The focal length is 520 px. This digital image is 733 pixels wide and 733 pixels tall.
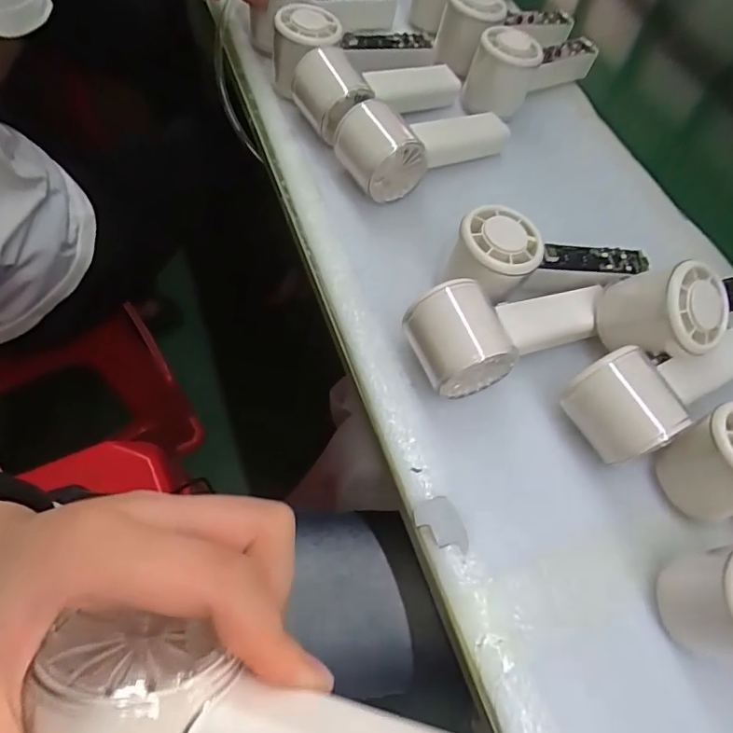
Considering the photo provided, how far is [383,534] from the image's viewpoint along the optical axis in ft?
1.269

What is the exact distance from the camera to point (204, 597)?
0.429ft

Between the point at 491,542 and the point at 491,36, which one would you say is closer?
the point at 491,542

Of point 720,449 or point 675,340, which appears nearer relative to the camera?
point 720,449

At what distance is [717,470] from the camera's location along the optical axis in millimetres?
296

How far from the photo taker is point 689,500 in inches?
12.47

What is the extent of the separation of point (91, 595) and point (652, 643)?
28.6 centimetres

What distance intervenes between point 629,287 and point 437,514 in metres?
0.193

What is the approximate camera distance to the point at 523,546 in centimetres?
29.6

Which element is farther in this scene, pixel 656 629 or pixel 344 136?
pixel 344 136

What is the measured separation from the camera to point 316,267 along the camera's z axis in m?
0.394

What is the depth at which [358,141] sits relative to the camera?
0.396m

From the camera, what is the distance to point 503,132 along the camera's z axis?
0.450m

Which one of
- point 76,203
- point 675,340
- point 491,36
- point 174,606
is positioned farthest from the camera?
point 76,203

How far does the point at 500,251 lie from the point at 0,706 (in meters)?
0.311

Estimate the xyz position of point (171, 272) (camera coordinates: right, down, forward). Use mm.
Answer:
(-449, -216, 1202)

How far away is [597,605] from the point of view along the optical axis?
0.287 metres

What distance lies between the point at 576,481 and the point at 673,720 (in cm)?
12.6

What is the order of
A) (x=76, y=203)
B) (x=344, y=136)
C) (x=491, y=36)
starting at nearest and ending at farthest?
(x=344, y=136)
(x=491, y=36)
(x=76, y=203)

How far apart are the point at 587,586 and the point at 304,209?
33.0cm

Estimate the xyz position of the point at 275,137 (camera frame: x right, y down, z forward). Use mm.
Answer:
(-81, -204, 465)

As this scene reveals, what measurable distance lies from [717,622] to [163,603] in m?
0.263

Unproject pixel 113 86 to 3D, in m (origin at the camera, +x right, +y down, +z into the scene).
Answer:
(-0.413, -0.457, 0.852)
